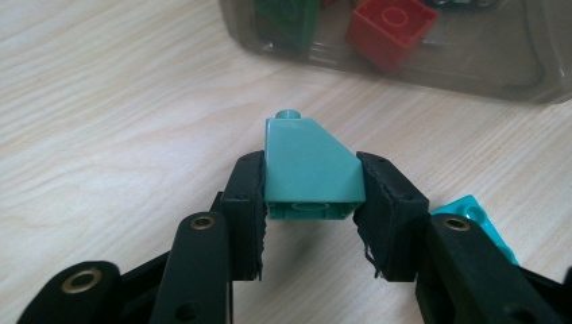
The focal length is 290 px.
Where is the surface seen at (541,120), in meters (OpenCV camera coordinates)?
(0.140, -0.023, 0.159)

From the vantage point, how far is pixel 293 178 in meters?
0.094

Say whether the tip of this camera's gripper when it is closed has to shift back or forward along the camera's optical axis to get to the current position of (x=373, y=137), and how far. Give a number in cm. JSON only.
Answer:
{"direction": "forward", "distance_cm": 3.5}

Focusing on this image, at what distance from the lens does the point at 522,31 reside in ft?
0.598

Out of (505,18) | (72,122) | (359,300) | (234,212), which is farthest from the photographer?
(505,18)

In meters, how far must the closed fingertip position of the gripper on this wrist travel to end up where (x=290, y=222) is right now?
0.026

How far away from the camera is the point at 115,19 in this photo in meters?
0.170

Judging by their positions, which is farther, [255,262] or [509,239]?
[509,239]

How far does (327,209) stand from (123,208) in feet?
0.296

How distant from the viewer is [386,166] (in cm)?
9.2

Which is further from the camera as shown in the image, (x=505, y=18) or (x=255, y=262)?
(x=505, y=18)

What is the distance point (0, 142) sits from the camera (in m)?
0.137

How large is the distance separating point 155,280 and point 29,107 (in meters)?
0.136

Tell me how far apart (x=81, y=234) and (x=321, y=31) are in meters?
0.158

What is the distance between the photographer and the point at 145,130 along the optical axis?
14.3 cm

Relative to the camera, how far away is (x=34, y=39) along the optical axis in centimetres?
16.1

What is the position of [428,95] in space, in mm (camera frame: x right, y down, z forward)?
(79, -37, 161)

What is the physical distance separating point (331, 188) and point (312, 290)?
0.171ft

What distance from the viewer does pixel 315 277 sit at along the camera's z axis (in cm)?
12.2

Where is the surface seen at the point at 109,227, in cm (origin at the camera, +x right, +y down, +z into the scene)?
(-7.6, 2.8, 12.5)

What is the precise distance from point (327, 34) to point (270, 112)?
0.200 feet

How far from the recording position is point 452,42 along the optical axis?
0.566ft

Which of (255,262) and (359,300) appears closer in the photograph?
(255,262)

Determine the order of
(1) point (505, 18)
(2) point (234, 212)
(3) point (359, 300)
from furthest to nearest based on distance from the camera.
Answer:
(1) point (505, 18)
(3) point (359, 300)
(2) point (234, 212)

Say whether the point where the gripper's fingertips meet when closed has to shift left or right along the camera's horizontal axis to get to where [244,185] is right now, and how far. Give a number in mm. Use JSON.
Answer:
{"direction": "left", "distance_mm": 21}

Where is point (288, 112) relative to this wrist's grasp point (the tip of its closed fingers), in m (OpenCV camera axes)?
(-0.009, -0.028, 0.005)

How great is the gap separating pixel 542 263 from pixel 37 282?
0.699 feet
